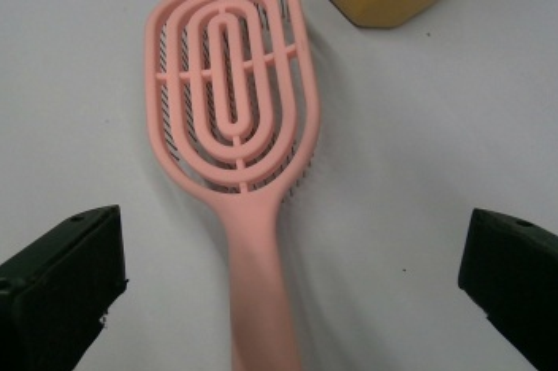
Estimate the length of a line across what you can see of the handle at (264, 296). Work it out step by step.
Actual size ~ 2.1 cm
Edges: (230, 298), (285, 295)
Apparent size = sqrt((285 - 230)**2 + (298 - 295)**2) = 55 px
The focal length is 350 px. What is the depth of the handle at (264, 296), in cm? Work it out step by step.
Distance = focal length * actual size / apparent size = 350 * 2.1 / 55 = 13.4 cm
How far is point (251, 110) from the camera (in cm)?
14.5
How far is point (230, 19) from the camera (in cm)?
15.5
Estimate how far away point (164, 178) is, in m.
0.174
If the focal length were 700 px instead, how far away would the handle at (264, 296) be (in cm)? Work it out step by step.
Distance = focal length * actual size / apparent size = 700 * 2.1 / 55 = 26.7 cm
